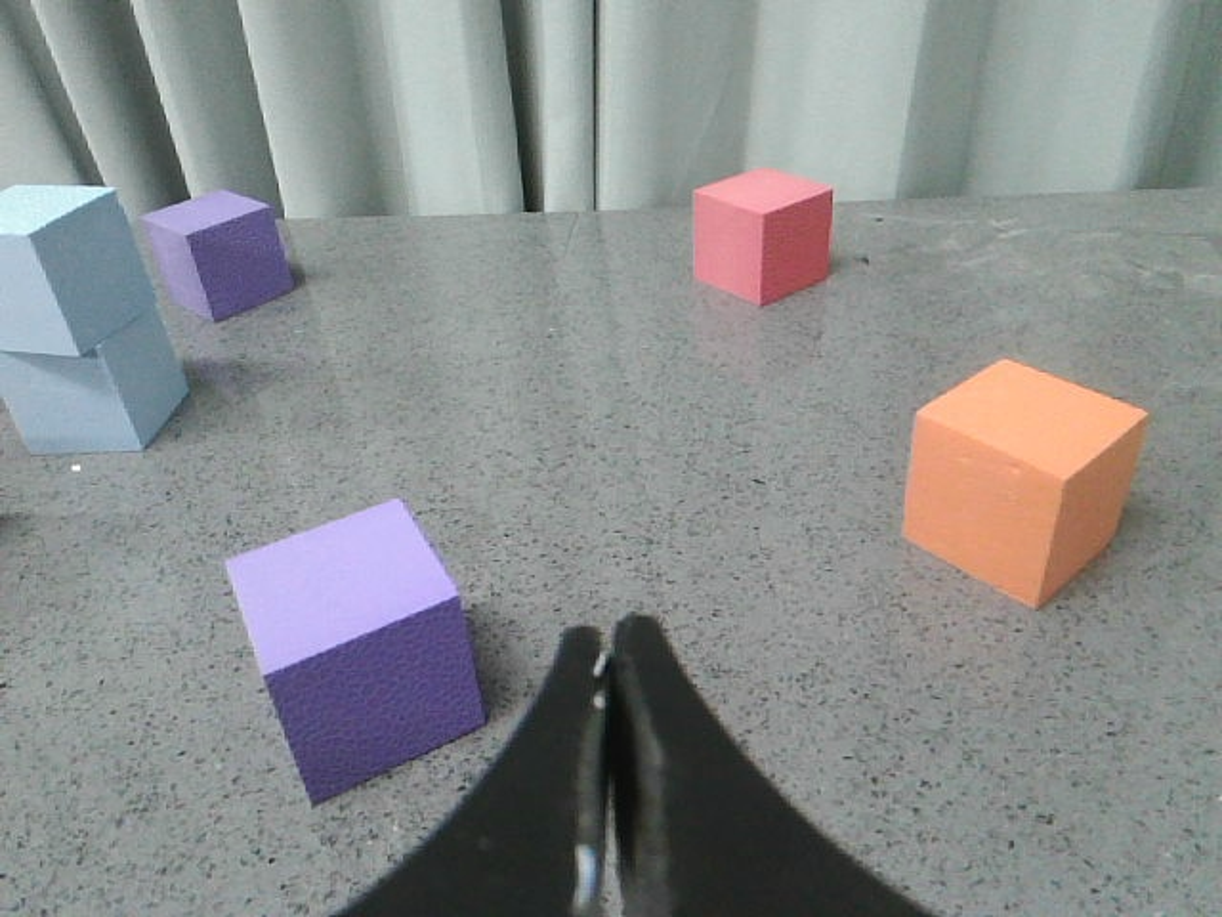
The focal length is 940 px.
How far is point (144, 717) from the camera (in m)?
0.338
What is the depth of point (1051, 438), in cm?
34.0
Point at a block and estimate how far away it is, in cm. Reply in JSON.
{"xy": [1024, 457], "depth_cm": 33.2}
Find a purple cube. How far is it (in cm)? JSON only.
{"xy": [218, 249], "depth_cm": 59.1}
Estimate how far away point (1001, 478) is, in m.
0.341
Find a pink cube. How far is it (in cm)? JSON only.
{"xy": [760, 218], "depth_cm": 54.9}
